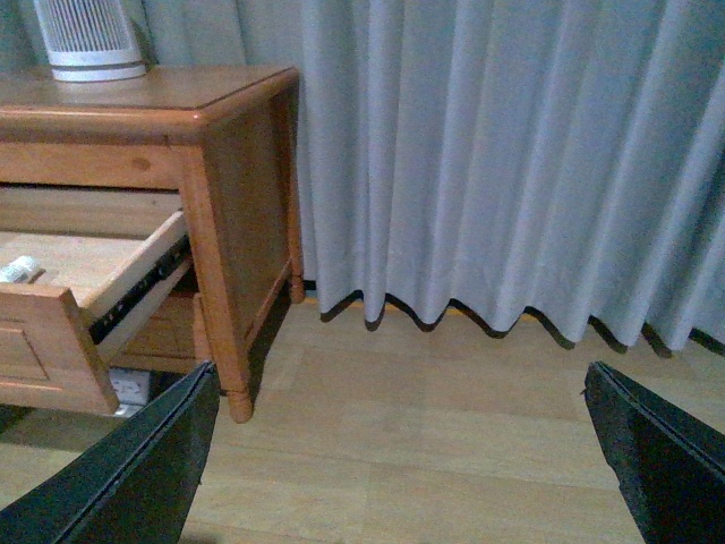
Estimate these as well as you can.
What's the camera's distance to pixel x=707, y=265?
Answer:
76.1 centimetres
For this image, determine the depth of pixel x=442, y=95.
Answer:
74.4 centimetres
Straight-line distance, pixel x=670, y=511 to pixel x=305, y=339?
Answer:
91.2 centimetres
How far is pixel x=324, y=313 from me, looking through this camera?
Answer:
101.3 centimetres
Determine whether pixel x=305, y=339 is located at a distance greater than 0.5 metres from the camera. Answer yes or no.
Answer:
yes
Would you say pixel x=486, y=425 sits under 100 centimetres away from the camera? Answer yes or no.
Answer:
yes
